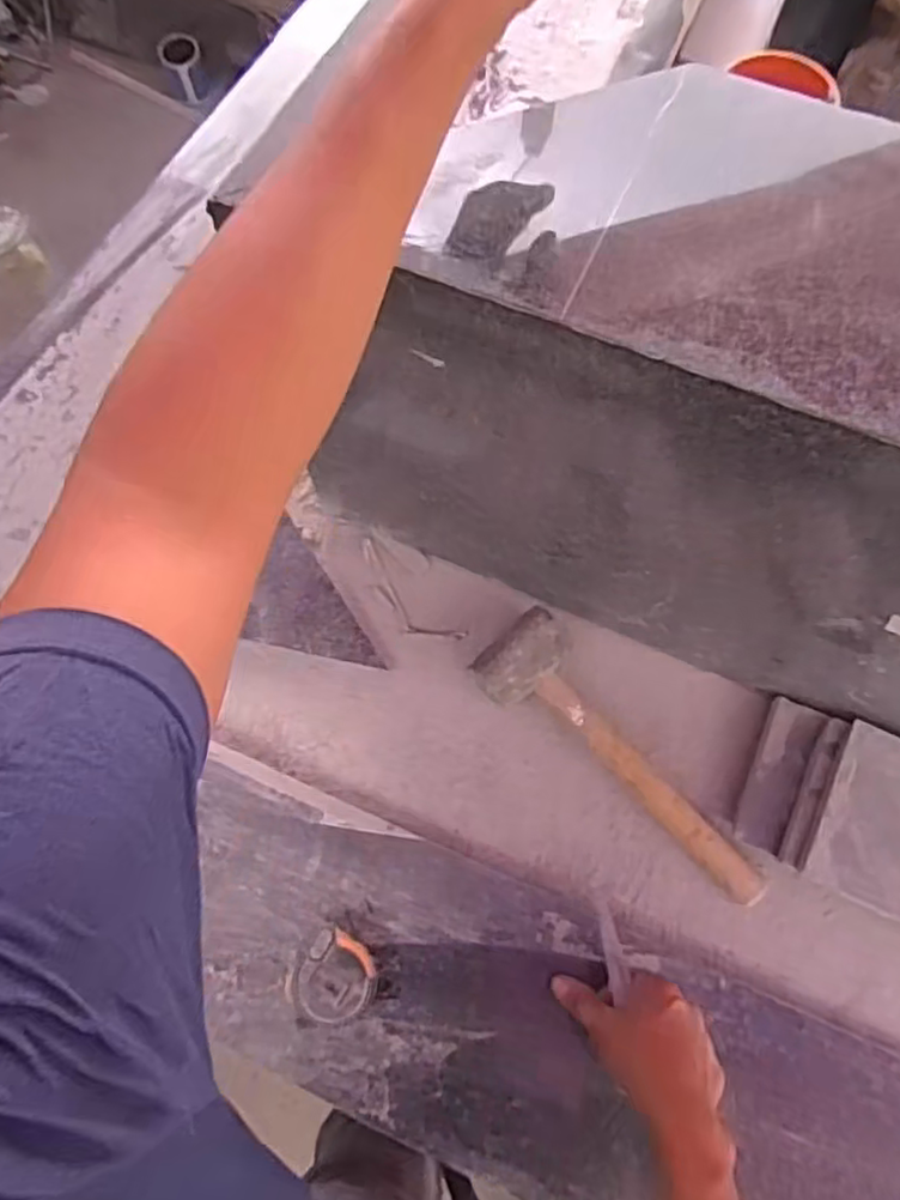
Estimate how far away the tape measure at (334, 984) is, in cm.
64.1
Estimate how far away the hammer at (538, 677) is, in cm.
71.1
